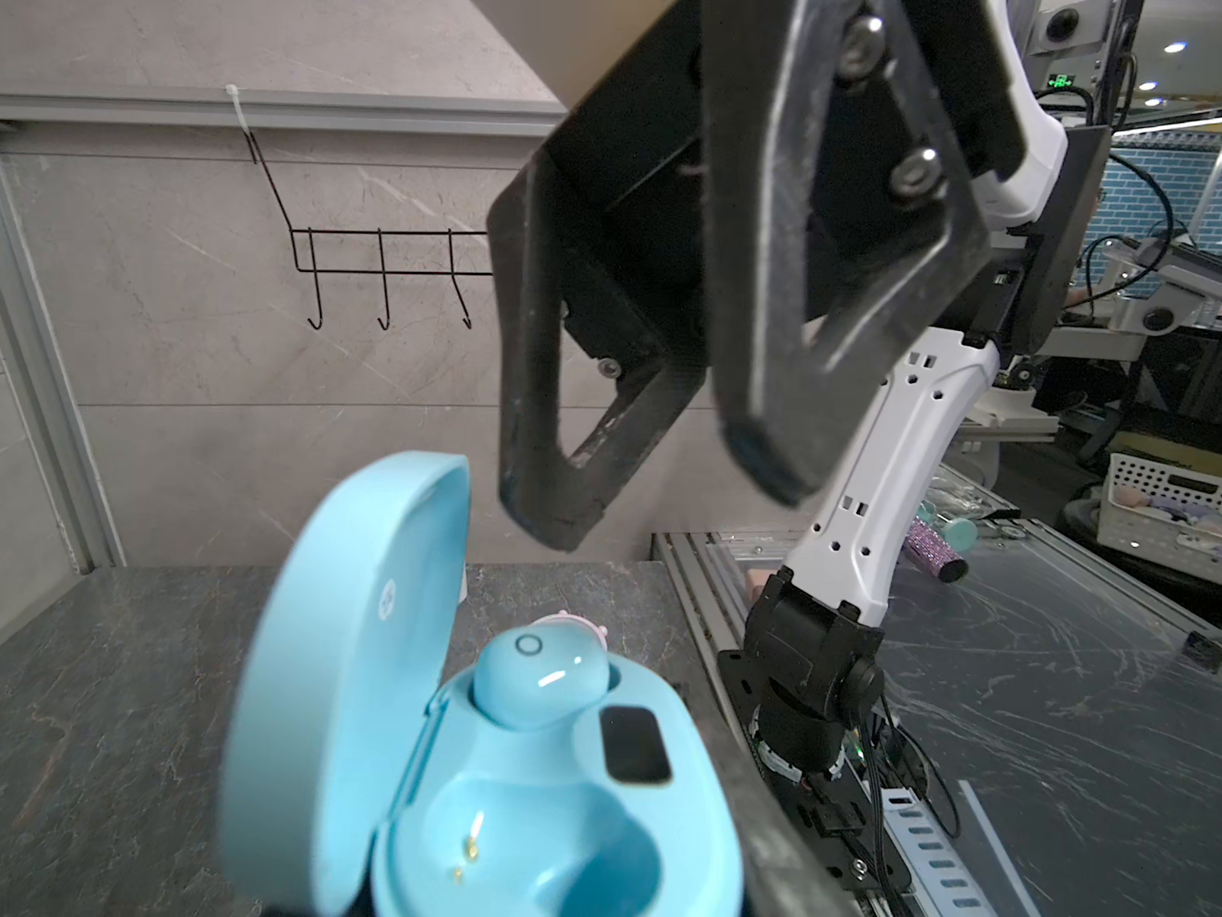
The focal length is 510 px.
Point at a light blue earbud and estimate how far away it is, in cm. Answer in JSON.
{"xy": [541, 692], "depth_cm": 7.5}
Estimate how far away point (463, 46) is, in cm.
52.5
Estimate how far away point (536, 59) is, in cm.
11.0
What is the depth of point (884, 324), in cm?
8.0
